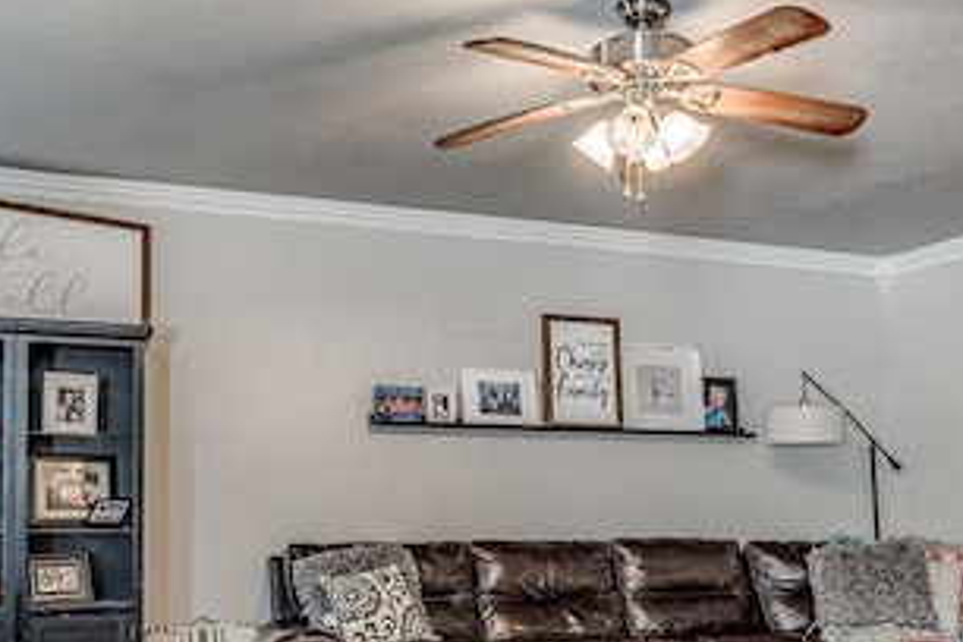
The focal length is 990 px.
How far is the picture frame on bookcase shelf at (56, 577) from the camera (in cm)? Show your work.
Edges: (27, 580), (92, 580)
Real size ≈ 29.3 cm
Size in pixels = 92 - 27 = 65 px
Distance from the camera = focal length × real size / size in pixels = 990 × 29.3 / 65 = 446.3 cm
